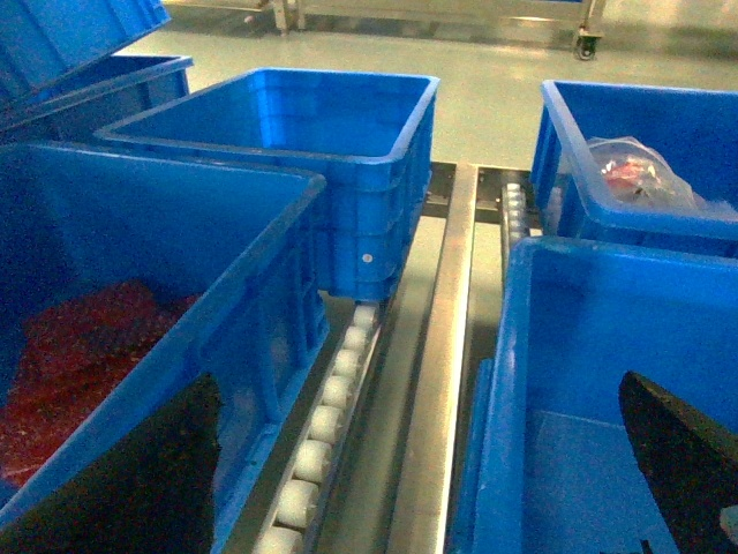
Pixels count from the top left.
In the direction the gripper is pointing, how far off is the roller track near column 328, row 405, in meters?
approximately 0.234 meters
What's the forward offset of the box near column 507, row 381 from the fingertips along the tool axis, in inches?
approximately 3.4 inches
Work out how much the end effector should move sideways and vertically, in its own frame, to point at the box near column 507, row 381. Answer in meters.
0.050 meters to the right / 0.075 meters down
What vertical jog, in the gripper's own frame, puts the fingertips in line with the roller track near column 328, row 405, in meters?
0.236 meters down
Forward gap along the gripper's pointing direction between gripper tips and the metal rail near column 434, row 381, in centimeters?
approximately 23.6 centimeters
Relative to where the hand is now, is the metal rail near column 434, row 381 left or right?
right
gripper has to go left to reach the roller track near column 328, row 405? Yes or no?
yes
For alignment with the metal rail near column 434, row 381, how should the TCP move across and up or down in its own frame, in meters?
0.040 meters to the right / 0.210 meters down
